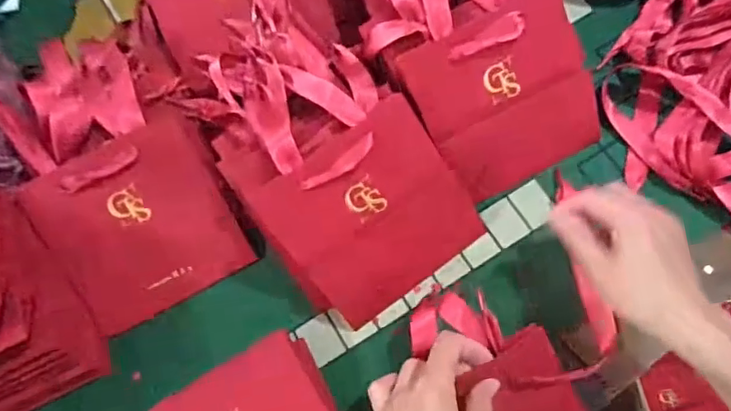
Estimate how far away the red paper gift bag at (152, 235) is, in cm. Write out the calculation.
Edges: (51, 252), (212, 161)
True size ≈ 15.5 cm
Size in the image = √((212 - 51)² + (252 - 161)²) = 185 px
Focal length ≈ 550 px
Distance from the camera = focal length · true size / size in the image = 550 · 15.5 / 185 = 46.1 cm
